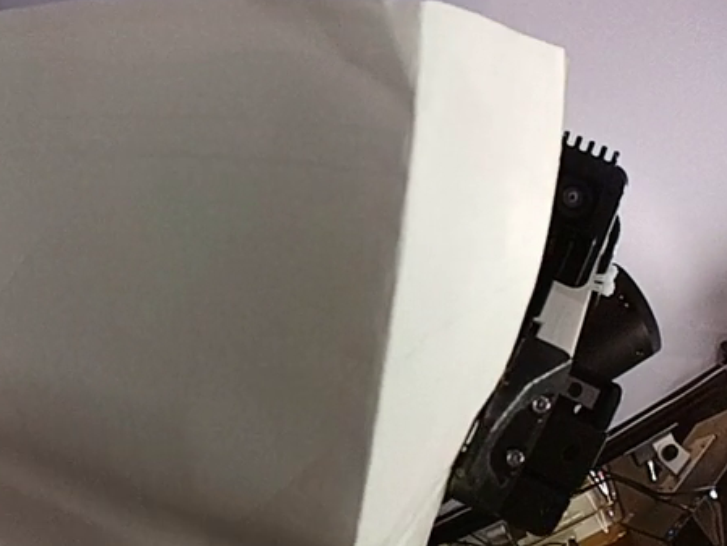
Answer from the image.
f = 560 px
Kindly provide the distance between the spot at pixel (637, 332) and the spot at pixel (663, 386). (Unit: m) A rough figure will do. About 0.54 metres.
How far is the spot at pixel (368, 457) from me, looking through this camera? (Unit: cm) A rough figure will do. About 7 centimetres.
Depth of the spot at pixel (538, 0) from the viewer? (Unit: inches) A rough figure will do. About 24 inches.
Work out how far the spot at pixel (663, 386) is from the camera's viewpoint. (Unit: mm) About 703 millimetres.
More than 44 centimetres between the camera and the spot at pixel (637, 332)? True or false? False.
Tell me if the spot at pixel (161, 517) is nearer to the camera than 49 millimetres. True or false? False.
